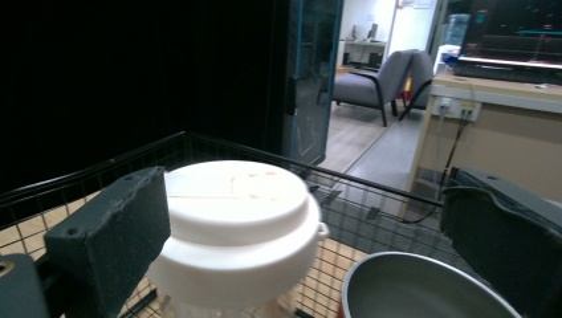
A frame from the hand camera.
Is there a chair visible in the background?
Yes, a chair is visible in the background.

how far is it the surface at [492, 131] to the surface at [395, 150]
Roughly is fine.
Roughly 4 feet.

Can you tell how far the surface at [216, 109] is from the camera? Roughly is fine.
Roughly 5 feet from the viewpoint.

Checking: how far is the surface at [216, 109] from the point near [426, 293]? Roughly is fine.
approx 5 feet

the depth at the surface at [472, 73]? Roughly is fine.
Estimated at 5 feet.

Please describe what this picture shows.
The picture shows a white-lidded container and a dark, round, open vessel by a black wire basket, with gripper fingers at the sides and an office area with chairs and a desk in the background.

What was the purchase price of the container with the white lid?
The price cannot be determined from the photo.

